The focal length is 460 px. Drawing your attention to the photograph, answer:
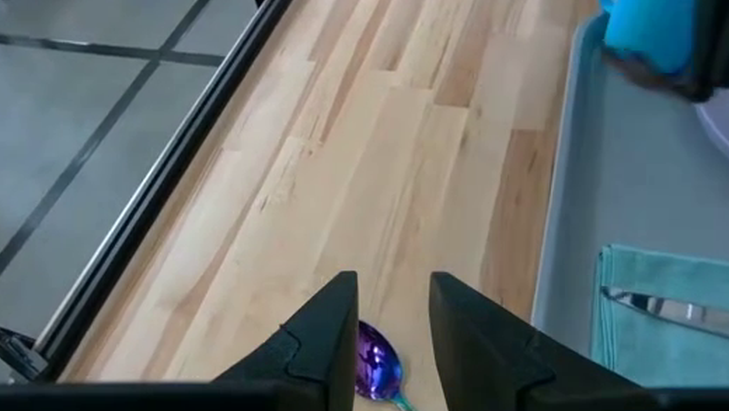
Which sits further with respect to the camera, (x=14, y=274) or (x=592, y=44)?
(x=14, y=274)

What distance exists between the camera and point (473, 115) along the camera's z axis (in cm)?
45.7

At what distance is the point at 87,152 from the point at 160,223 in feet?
5.481

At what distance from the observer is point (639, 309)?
318mm

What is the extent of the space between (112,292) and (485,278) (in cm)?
33.4

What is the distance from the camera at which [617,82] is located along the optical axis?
0.442 m

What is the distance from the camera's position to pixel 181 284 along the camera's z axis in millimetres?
405

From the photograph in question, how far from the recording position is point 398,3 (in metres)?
0.582

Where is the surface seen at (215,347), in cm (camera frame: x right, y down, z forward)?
(-12.2, 11.6, 36.6)

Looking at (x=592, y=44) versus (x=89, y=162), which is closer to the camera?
(x=592, y=44)

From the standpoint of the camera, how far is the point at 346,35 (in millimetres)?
563

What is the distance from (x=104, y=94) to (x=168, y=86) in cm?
32.4

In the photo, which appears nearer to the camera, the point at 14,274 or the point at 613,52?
the point at 613,52

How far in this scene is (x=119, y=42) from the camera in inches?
88.24

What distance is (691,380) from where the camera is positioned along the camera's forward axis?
0.288 metres

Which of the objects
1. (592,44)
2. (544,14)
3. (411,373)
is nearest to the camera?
(411,373)

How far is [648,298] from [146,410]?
36.5 centimetres

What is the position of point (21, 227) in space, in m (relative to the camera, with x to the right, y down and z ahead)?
(-1.279, 0.083, 1.656)

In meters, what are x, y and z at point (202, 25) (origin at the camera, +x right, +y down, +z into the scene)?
(-0.781, -0.865, 2.188)

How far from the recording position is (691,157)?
1.260 ft

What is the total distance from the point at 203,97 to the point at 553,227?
39.7cm

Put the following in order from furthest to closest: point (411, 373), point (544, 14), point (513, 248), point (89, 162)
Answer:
point (89, 162) → point (544, 14) → point (513, 248) → point (411, 373)

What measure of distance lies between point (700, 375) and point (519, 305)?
4.63 inches
